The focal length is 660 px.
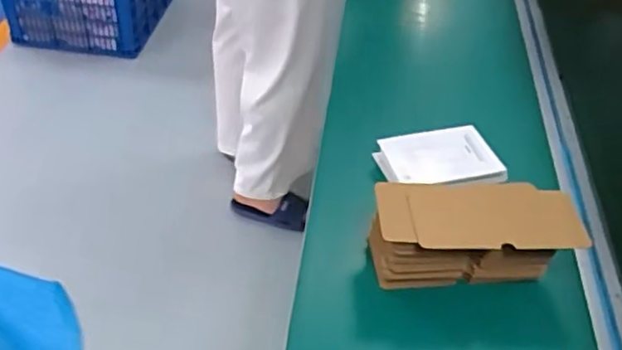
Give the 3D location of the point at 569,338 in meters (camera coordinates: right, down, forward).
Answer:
(0.254, 0.161, 0.652)

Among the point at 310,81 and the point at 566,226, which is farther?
the point at 310,81

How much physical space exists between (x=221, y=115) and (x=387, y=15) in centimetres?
57.4

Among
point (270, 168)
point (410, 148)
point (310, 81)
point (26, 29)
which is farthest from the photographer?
point (26, 29)

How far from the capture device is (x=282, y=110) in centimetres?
161.7

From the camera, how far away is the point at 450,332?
2.141ft

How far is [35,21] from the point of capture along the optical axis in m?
2.366

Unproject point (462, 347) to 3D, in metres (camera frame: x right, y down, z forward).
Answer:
(0.146, 0.166, 0.638)

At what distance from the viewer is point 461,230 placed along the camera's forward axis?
64.2cm

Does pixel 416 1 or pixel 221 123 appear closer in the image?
pixel 416 1

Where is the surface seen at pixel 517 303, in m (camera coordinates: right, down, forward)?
(0.214, 0.133, 0.685)

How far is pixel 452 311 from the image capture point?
0.673 m

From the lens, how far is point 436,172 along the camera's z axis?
817 millimetres

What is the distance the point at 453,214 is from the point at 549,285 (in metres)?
0.138

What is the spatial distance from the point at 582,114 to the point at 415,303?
1142mm

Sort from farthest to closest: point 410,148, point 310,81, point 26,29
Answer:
point 26,29
point 310,81
point 410,148

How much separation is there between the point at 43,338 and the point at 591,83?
1533 mm

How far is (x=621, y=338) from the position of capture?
2.220 ft

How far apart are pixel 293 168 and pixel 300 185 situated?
6.1 cm

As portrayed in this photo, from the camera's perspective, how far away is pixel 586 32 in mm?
1534

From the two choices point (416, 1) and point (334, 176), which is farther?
point (416, 1)

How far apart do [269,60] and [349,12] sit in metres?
0.250

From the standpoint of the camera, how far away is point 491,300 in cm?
68.8
